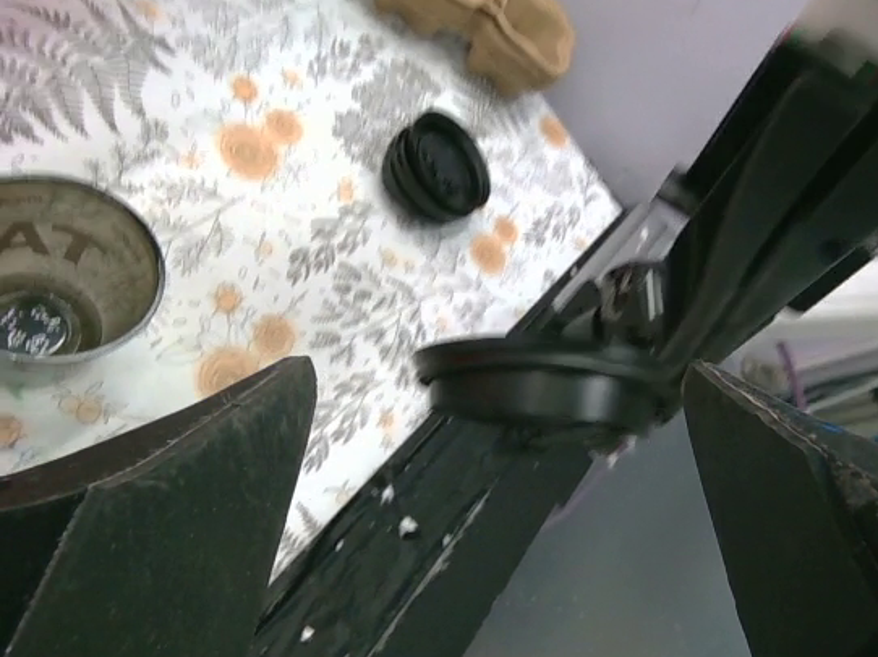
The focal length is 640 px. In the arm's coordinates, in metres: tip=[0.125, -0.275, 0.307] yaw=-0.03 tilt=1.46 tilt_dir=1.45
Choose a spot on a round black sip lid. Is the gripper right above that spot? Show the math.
Round black sip lid: pixel (433, 167)
Going straight down, the gripper lands at: (156, 541)
Offset right in the picture ≈ 0.120 m
Offset up in the picture ≈ 0.306 m
Picture right, in the arm's axes = (cos(yaw), sin(yaw)) = (cos(-0.03), sin(-0.03)) = (1.000, -0.030)
Picture up, in the arm's axes = (-sin(yaw), cos(yaw)) = (0.030, 1.000)
Move = offset right · picture right + offset up · picture up = 0.120 · (1.000, -0.030) + 0.306 · (0.030, 1.000) = (0.129, 0.302) m
New position = tip + move = (0.125, -0.275) + (0.129, 0.302) = (0.254, 0.027) m
Length of the move = √(0.129² + 0.302²) = 0.328 m
Lined up (within 0.02 m)? 0.328 ≥ 0.02, so no
